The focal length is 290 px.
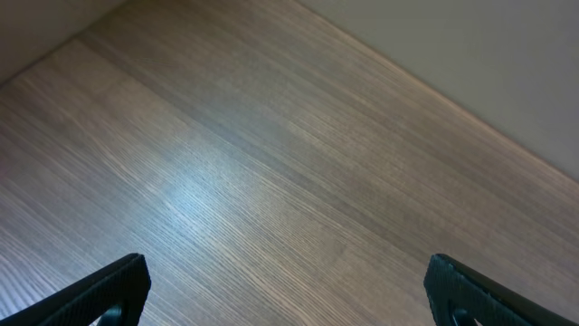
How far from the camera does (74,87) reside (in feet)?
1.260

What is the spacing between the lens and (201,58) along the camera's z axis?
0.424 m

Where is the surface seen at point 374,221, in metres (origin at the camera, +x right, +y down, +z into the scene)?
(0.103, 0.071, 0.363)

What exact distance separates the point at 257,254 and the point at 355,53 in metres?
0.334

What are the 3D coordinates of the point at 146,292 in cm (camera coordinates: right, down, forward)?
(-4.8, 4.2, 9.6)

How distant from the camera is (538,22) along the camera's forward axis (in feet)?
1.025

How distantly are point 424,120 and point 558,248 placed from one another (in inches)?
9.25

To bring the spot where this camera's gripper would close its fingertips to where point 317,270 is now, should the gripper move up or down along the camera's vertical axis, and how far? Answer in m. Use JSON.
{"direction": "down", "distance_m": 0.087}

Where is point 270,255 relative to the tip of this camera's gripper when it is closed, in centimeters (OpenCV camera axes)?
(-2.2, 7.1, 23.8)

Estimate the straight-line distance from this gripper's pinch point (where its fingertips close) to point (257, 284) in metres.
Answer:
0.248

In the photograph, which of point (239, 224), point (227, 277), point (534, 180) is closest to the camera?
point (227, 277)

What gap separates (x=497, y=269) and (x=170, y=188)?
40.9 centimetres

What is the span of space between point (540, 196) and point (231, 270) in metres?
0.425

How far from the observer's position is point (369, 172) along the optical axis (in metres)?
0.387

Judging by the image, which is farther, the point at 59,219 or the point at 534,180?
the point at 534,180

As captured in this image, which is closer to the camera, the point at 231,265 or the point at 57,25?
the point at 231,265

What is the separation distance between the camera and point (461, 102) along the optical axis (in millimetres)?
443

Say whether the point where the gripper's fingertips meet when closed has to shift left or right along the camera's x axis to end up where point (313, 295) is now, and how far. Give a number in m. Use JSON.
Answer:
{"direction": "right", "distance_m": 0.026}

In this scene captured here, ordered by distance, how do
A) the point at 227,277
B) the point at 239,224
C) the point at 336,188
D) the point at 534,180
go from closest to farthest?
the point at 227,277
the point at 239,224
the point at 336,188
the point at 534,180

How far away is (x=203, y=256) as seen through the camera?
1.066 feet

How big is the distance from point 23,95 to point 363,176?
0.448m

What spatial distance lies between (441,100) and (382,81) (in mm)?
96

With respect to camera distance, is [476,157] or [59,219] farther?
[476,157]

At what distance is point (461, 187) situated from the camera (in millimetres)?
393

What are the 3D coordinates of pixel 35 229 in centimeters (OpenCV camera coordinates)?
(-27.7, 7.1, 31.6)

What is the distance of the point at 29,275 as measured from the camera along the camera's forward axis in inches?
11.78

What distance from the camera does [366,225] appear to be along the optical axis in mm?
360
